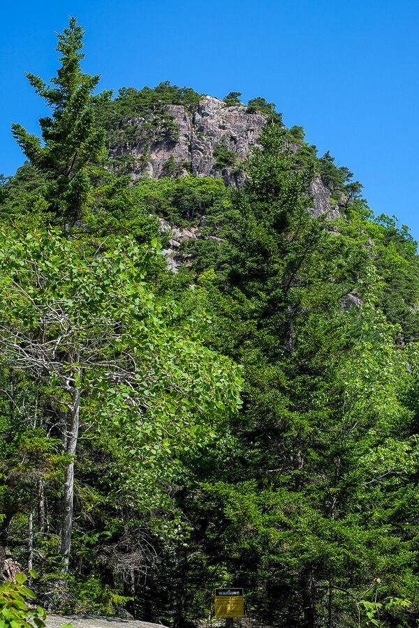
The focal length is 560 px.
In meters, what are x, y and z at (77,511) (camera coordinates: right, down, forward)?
(-2.68, 4.03, 11.45)

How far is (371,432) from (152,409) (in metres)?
5.40

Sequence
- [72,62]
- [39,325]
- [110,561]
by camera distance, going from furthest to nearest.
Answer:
1. [72,62]
2. [110,561]
3. [39,325]

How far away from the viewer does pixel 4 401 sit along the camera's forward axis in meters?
12.0

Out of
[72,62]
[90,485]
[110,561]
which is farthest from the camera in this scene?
[72,62]

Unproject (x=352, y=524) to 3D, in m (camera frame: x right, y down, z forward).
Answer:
(2.52, 3.71, 9.91)

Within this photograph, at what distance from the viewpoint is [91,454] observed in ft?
41.3

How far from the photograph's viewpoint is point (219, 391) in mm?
7891

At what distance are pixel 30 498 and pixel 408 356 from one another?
12250mm

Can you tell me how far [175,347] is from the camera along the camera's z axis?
7.79m

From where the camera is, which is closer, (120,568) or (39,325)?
(39,325)

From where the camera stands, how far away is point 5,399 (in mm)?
14445

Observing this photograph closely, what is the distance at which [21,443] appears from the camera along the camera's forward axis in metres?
8.70

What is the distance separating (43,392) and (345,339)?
21.6 ft

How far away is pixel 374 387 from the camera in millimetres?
12070

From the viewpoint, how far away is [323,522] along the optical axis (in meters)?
9.38

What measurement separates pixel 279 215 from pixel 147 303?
7.20 m

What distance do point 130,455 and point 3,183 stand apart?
65592 mm

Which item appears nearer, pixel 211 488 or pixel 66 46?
pixel 211 488

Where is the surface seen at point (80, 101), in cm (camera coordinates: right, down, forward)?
(-335, -553, 1463)

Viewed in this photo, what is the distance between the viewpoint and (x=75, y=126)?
47.7 feet

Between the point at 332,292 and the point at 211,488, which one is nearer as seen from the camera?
the point at 211,488

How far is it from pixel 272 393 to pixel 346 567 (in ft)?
10.7
